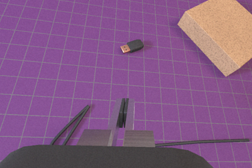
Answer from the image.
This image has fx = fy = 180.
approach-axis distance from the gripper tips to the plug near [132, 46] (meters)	0.139
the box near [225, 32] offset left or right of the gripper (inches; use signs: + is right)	+6.1
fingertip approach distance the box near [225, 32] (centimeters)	16.7
